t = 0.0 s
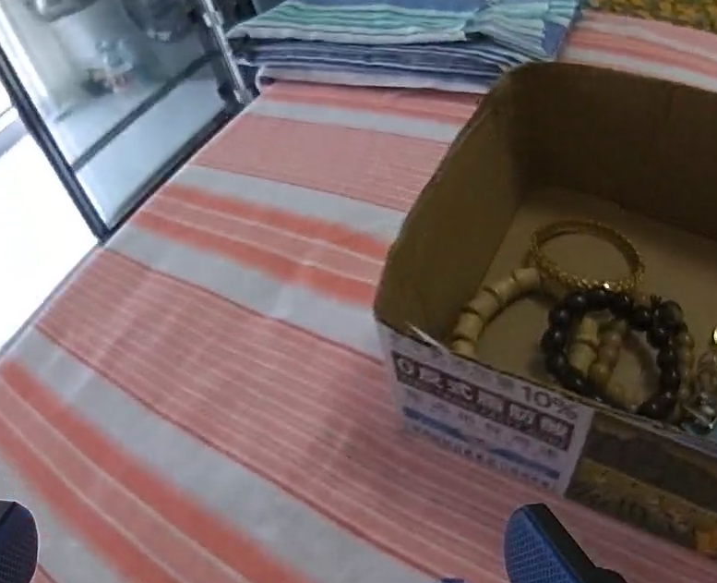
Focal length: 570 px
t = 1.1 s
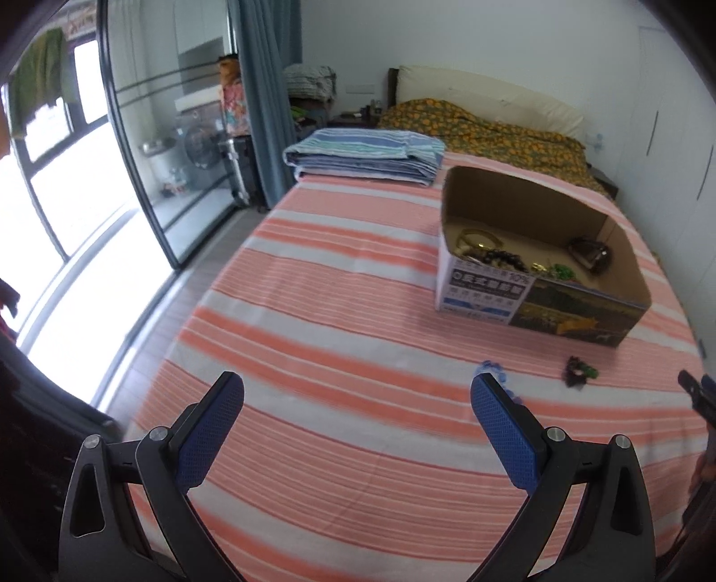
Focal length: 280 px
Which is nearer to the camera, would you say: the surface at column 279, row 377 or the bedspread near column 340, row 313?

surface at column 279, row 377

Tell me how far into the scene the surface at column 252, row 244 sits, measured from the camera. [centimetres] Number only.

38.1

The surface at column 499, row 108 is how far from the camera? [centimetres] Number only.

159.2

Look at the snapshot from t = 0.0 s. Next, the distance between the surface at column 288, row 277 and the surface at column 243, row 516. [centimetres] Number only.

15.5

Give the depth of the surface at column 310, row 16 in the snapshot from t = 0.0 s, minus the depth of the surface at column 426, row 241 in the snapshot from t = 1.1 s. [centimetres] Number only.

16.2

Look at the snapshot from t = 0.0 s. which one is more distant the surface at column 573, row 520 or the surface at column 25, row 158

surface at column 25, row 158

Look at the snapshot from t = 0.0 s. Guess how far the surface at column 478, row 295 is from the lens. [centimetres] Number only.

29.6

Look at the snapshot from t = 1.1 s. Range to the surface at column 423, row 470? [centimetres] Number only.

18.8

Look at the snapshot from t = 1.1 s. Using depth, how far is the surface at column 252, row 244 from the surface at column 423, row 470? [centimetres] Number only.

35.6

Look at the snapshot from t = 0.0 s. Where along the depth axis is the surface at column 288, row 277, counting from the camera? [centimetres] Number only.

35.3

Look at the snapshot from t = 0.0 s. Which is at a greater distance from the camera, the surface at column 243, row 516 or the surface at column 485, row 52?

surface at column 485, row 52

